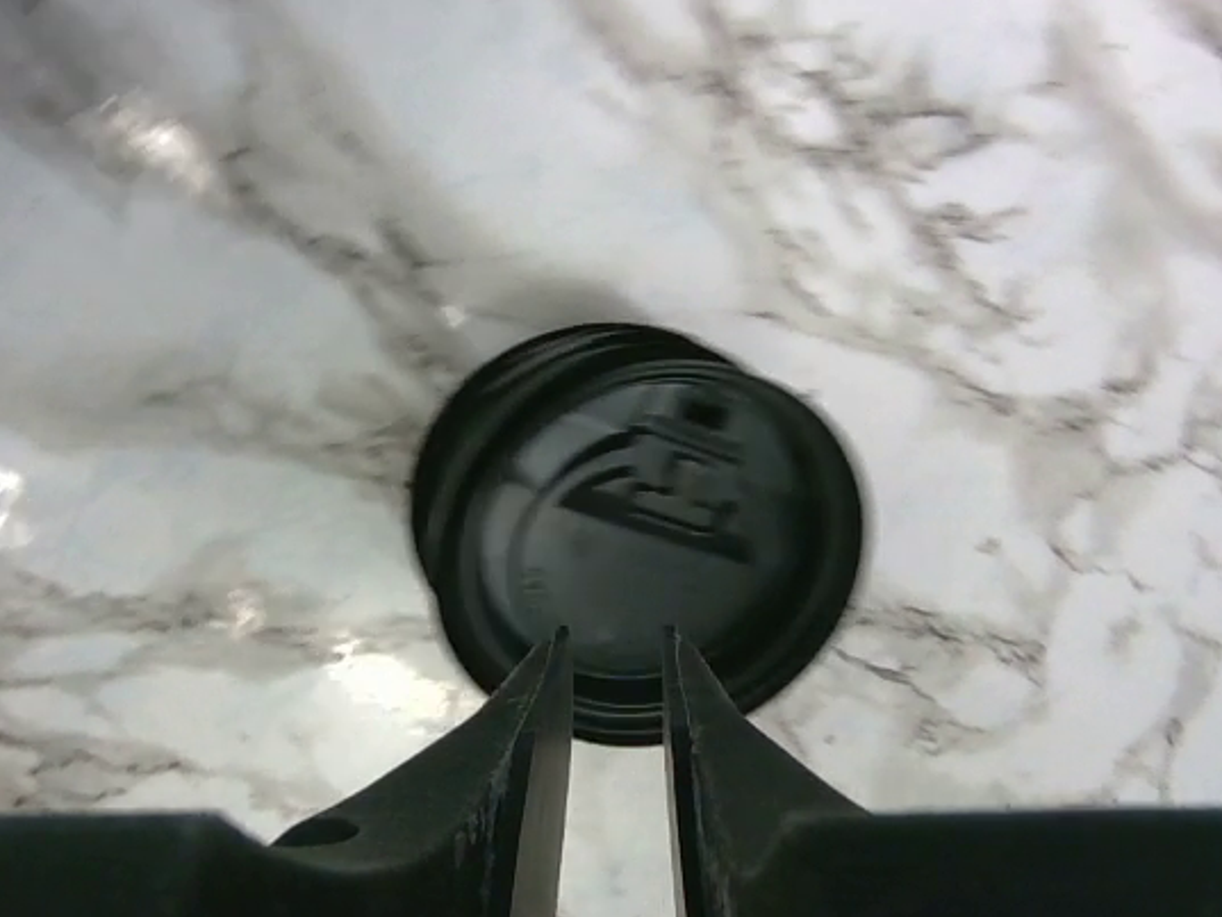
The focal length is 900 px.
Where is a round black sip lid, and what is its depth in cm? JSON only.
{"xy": [617, 488], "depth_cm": 19.6}
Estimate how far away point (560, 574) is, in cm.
20.0
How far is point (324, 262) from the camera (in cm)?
21.5
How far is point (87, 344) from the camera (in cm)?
20.6
